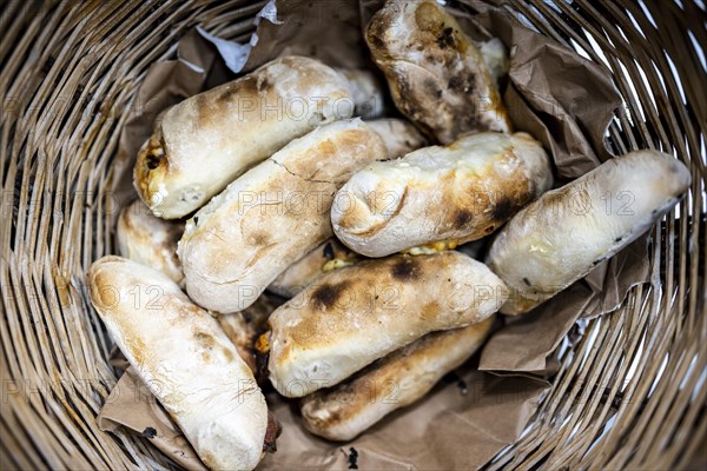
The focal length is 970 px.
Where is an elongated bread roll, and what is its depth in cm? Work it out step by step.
Location: (374, 314)
Edge pixels: (270, 355), (489, 270)
Span in pixels = √((489 - 270)² + (355 - 270)²) = 235 px
Actual span ≈ 14.5 cm
Depth = focal length × actual span / span in pixels = 970 × 14.5 / 235 = 59.9 cm
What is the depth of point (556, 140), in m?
0.631
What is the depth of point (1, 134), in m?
0.556
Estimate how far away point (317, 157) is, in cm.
60.0
